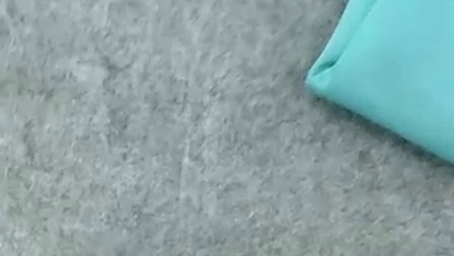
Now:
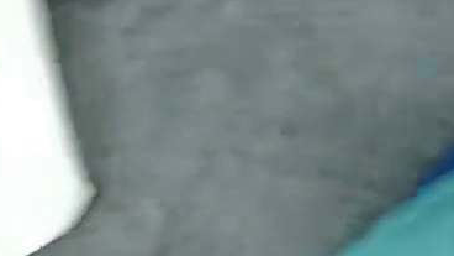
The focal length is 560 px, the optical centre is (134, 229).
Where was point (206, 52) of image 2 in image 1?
out of view
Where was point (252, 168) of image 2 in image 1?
out of view
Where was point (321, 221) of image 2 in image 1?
[291, 4]
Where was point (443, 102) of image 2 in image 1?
out of view
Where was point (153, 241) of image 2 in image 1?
[109, 107]
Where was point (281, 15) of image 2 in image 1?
out of view
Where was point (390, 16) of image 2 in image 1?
out of view
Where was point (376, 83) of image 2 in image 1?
out of view
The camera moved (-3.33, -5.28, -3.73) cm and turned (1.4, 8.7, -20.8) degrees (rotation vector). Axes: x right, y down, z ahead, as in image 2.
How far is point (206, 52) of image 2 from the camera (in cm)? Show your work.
In image 1: out of view, so can't triangulate
Depth by eye ≈ 22.4 cm
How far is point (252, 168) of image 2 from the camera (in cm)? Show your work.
In image 1: out of view, so can't triangulate
Depth by eye ≈ 24.1 cm
